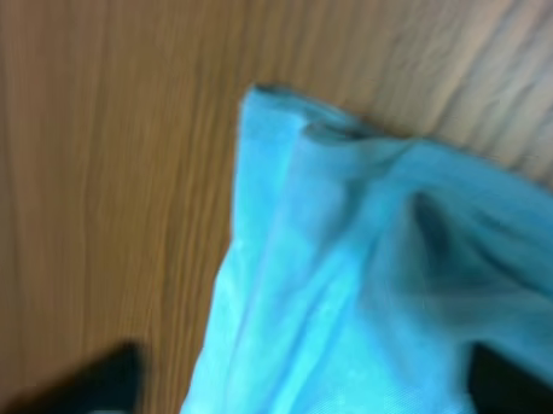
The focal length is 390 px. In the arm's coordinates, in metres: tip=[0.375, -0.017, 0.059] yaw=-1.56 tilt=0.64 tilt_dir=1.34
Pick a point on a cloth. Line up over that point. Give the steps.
Cloth: at (407, 255)
Where the gripper would land: (401, 274)
Error right in the image ≈ 0.002 m
Error up in the image ≈ 0.007 m
Image right, in the arm's axes = (cos(yaw), sin(yaw)) = (cos(-1.56), sin(-1.56)) = (0.011, -1.000)
Image up, in the arm's axes = (-sin(yaw), cos(yaw)) = (1.000, 0.011)
Move = error right × image right + error up × image up = 0.002 × (0.011, -1.000) + 0.007 × (1.000, 0.011) = (0.007, -0.002) m
New position = tip + move = (0.375, -0.017) + (0.007, -0.002) = (0.382, -0.019) m
Distance to move = √(0.007² + (-0.002)²) = 0.007 m
Lined up to begin with (within 0.02 m)? 0.007 < 0.02, so yes
